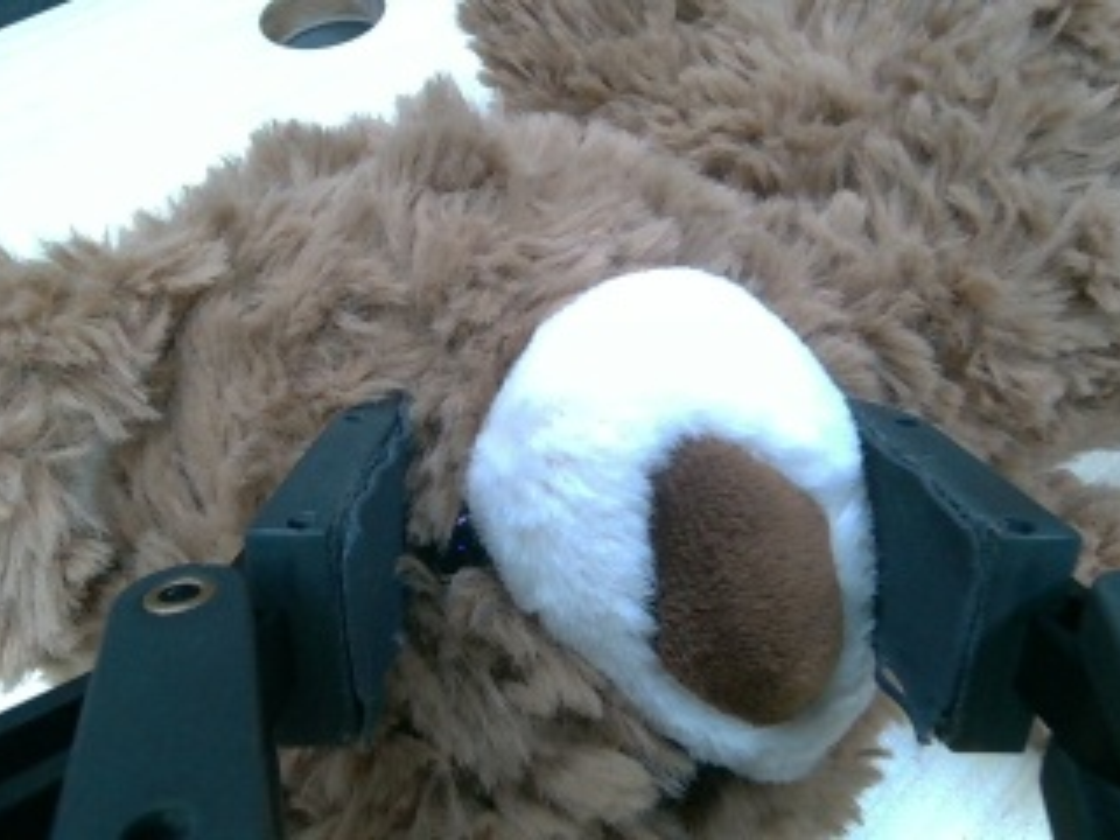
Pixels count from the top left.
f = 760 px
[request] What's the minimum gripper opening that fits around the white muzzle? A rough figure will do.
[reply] I'd say 46 millimetres.
